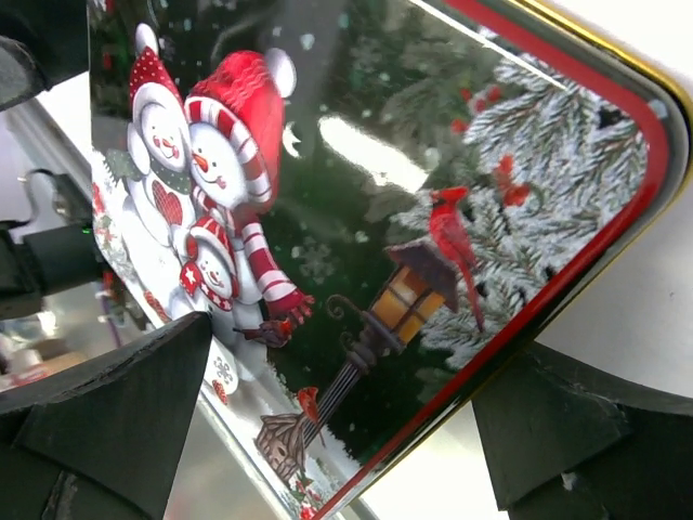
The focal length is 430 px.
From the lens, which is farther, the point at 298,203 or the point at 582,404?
the point at 298,203

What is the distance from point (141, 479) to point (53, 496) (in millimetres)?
31

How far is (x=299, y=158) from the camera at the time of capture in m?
0.098

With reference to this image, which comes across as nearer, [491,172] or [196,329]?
[491,172]

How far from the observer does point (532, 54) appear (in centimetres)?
6.4

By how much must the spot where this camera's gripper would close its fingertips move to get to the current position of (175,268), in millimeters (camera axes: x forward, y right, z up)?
(8, -58, 17)

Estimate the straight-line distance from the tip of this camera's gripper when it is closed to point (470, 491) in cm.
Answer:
10.7

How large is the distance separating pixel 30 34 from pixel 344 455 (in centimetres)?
21.7

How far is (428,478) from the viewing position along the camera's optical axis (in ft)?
0.668

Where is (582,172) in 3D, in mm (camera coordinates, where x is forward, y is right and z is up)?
(63, 35, 13)

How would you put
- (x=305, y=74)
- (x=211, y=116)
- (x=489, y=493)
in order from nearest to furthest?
(x=305, y=74), (x=211, y=116), (x=489, y=493)

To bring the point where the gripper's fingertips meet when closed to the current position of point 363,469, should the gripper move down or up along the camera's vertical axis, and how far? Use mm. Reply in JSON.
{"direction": "down", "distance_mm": 37}

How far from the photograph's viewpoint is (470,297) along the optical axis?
79 millimetres

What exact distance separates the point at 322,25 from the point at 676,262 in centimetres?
10.4

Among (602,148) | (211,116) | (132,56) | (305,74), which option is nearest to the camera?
(602,148)

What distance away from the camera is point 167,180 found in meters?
0.144

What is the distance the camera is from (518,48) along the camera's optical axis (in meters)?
0.065

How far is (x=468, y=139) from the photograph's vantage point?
0.072 m

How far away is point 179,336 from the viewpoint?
12.1cm

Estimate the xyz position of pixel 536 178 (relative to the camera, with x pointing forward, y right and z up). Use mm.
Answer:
(67, 30, 13)

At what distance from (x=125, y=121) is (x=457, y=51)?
12.9cm

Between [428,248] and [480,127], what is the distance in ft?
0.078

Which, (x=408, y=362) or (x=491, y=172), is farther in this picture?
(x=408, y=362)

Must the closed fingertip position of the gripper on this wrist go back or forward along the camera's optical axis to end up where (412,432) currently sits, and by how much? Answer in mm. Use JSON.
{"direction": "back", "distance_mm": 48}

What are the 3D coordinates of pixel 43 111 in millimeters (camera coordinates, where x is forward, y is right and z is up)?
(466, -336, 168)

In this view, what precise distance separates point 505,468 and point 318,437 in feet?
0.169

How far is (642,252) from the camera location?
114 millimetres
